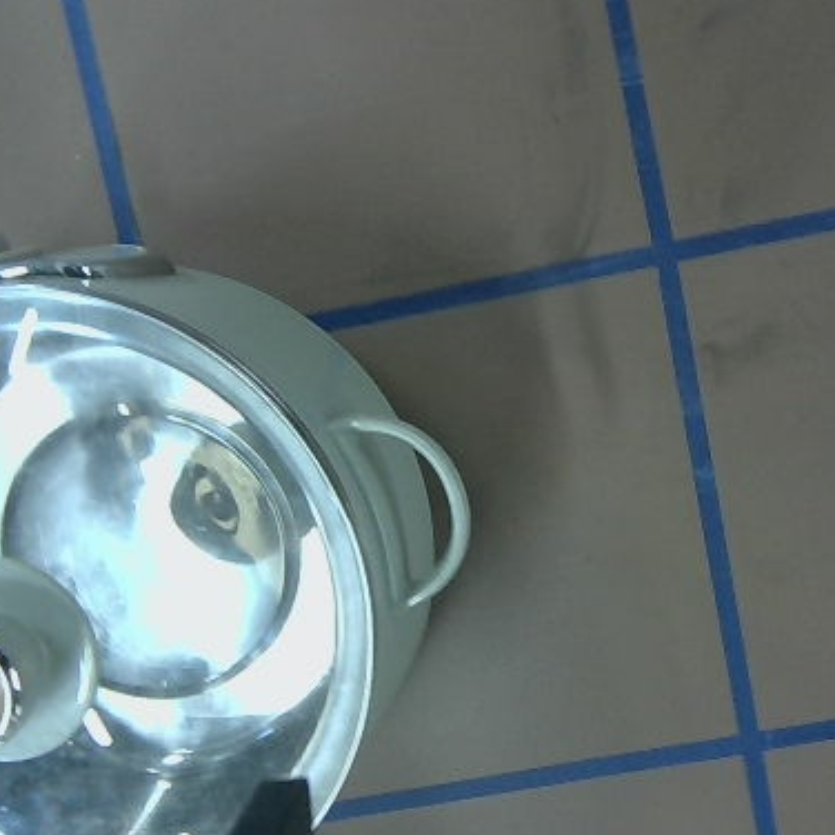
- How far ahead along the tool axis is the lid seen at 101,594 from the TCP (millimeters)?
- 268 mm
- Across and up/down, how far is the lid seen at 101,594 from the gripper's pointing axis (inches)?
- 7.8 in to the left / 1.7 in down
